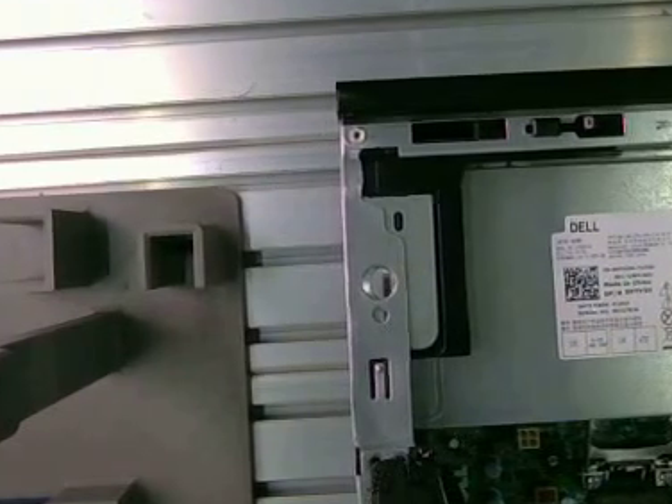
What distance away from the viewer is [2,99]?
378 mm

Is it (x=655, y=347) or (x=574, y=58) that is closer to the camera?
(x=655, y=347)

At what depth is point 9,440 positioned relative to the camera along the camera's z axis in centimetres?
37.5

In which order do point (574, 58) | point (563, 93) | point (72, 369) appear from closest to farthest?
point (563, 93), point (72, 369), point (574, 58)

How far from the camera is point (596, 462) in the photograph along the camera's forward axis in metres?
0.343

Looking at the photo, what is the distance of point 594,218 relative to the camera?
20.6cm

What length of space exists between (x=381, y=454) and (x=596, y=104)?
0.115 m

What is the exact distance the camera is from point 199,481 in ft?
1.218

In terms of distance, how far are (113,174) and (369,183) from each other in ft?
0.720

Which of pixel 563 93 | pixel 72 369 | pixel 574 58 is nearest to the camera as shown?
pixel 563 93

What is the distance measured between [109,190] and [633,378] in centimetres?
27.7

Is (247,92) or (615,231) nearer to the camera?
(615,231)

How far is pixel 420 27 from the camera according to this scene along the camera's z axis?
1.201 ft

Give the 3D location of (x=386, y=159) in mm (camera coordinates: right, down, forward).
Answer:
(15, -26, 199)

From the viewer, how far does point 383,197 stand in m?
0.197

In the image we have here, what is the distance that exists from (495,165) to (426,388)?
0.069m

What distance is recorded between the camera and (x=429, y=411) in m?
0.210

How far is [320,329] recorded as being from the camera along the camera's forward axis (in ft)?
1.221

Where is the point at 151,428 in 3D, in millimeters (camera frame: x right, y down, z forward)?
(-95, 90, 372)

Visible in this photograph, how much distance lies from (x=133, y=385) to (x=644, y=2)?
334mm

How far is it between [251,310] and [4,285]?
12.9 centimetres

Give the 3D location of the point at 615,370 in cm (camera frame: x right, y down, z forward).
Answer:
(8.3, 3.5, 20.8)
